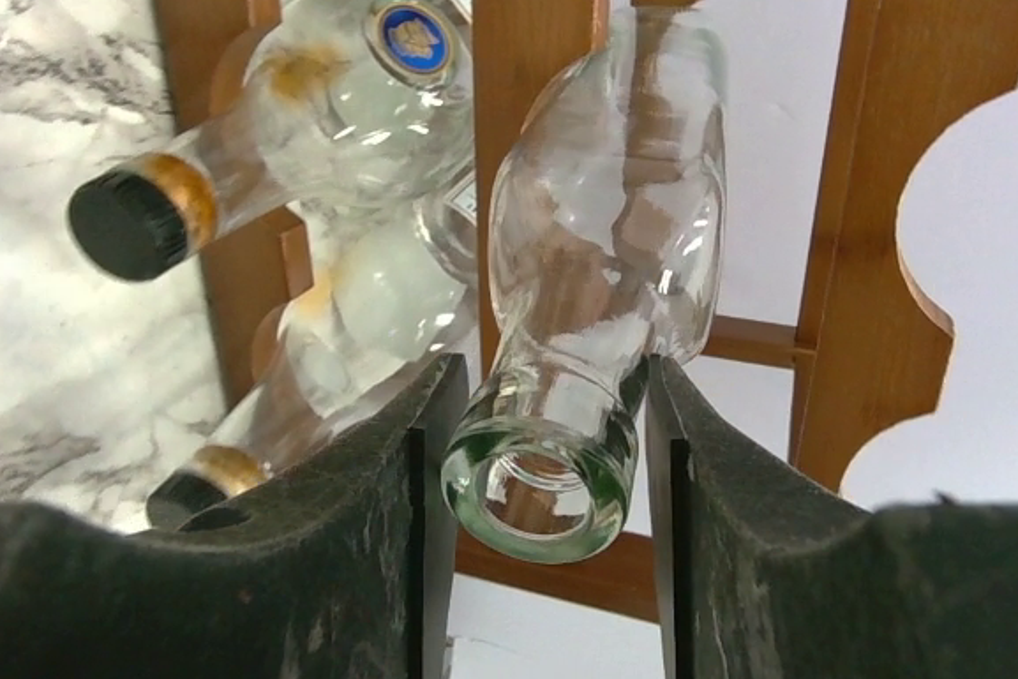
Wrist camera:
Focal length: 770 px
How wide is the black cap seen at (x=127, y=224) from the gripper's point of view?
2.6 cm.
